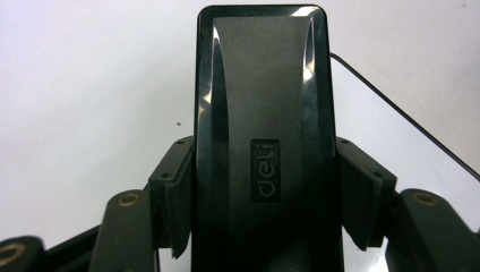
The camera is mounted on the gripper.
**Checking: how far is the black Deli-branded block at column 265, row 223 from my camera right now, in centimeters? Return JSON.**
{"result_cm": 7.5}

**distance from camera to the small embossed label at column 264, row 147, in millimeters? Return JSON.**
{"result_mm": 78}

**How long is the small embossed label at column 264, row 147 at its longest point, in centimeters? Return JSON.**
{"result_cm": 1.9}

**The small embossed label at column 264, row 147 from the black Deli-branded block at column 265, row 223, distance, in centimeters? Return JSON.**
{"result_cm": 2.3}

